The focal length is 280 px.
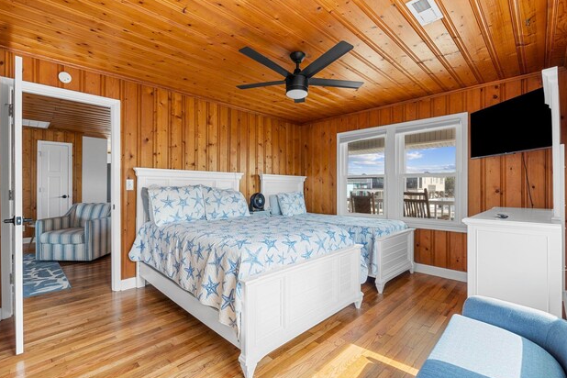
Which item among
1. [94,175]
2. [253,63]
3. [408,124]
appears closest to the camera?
[253,63]

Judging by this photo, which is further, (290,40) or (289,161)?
(289,161)

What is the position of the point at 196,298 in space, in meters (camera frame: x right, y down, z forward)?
(-0.66, 0.83, 2.13)

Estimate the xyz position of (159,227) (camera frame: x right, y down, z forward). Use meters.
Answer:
(-1.25, 0.38, 2.81)

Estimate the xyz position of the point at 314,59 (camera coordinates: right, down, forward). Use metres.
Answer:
(0.29, -1.22, 2.66)

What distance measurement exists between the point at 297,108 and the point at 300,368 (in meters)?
3.49

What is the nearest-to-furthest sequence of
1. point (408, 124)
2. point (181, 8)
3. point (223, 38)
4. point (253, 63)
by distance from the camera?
point (181, 8) → point (223, 38) → point (253, 63) → point (408, 124)

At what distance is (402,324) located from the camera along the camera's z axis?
2375 mm

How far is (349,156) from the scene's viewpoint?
187 inches

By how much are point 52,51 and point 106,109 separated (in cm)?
169

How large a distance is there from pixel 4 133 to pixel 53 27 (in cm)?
106

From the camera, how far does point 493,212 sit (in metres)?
2.52

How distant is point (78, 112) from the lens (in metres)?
4.36

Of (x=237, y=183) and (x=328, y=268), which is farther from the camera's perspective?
(x=237, y=183)

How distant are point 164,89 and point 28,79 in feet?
4.14

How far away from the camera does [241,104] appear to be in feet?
13.3

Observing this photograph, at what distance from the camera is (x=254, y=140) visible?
4.55 m

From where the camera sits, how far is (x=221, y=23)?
6.84 feet

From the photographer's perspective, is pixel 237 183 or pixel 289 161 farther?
pixel 289 161

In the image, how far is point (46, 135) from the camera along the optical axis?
223 inches

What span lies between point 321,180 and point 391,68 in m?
2.41

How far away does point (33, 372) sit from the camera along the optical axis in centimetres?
172

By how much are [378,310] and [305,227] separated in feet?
3.37
